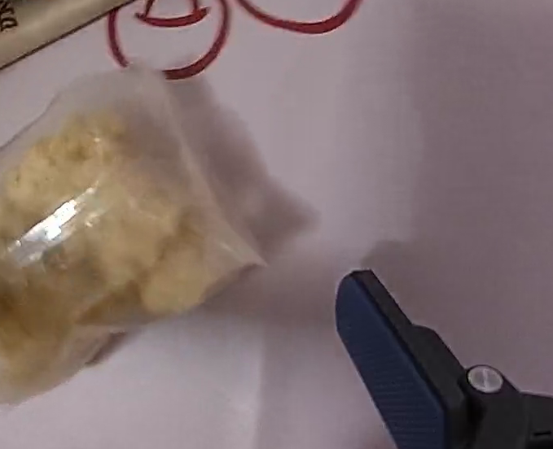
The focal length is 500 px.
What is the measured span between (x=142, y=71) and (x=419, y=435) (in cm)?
12.1

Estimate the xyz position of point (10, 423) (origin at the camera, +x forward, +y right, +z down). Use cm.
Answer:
(14.2, -8.4, 7.2)

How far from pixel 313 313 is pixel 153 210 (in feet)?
0.184

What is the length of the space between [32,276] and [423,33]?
128 millimetres

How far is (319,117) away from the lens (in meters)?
0.138

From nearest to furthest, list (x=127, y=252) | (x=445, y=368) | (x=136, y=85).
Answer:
(x=445, y=368)
(x=127, y=252)
(x=136, y=85)

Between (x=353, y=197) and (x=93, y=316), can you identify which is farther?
(x=353, y=197)

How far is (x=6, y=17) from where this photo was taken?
12.9 cm

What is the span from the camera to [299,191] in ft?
0.454

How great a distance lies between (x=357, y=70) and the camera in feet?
0.452

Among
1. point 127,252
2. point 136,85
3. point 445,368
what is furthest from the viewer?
point 136,85

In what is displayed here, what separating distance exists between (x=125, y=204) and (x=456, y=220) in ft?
0.297

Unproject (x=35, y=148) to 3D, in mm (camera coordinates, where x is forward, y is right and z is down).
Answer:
(111, -59, -18)

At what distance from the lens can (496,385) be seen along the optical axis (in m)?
0.081

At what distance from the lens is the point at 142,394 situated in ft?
0.459

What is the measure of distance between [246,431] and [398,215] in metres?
0.075

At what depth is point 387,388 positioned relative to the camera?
0.315ft

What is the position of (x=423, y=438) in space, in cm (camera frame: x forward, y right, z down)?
(8.1, 2.8, 3.8)

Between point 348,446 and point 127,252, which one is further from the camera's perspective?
point 348,446

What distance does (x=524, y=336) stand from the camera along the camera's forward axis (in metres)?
0.136

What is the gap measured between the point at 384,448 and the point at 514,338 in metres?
0.049

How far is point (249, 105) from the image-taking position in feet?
0.456
